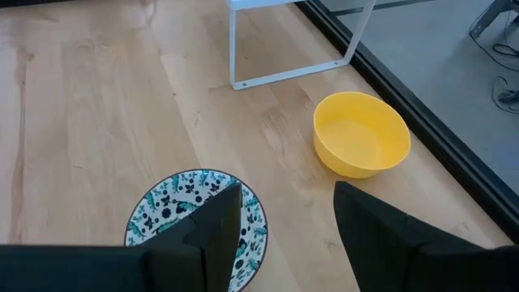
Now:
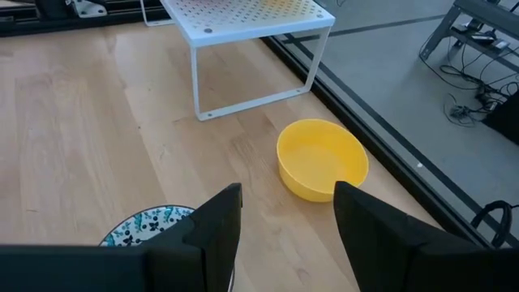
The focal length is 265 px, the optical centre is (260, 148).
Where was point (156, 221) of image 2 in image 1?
[191, 183]
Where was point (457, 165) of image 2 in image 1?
[501, 155]
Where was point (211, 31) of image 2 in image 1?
out of view
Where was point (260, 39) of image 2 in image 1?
[298, 8]
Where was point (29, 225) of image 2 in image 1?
[76, 180]
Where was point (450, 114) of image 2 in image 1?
[499, 99]
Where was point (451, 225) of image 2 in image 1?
[499, 212]
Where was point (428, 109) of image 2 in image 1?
[473, 92]
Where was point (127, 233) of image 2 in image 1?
[165, 192]
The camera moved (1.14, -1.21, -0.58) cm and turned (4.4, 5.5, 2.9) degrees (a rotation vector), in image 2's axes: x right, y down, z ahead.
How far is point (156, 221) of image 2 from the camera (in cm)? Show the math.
Match in image 1: (191, 183)
Lens distortion: small
Without the rotation = (191, 183) rotated by (-4.4, -5.5, -2.9) degrees = (164, 210)
Shift in y = 210 − 221 = -11 px
Pixels from centre = 210 − 148 = 62 px
Depth = (focal length × move down − pixels from centre × move ahead) ÷ shift = (265 × (-1.21) − 62 × (-0.58)) ÷ (-11) = (-320.65 − (-35.96)) ÷ (-11) = -284.69 ÷ (-11) = 25.9 cm
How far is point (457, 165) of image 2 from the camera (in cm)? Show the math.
Match in image 1: (501, 155)
Lens distortion: small
Without the rotation = (501, 155) rotated by (-4.4, -5.5, -2.9) degrees = (459, 163)
Shift in x = 459 − 457 = 2 px, too small to triangulate
Depth by eye ≈ 159.0 cm
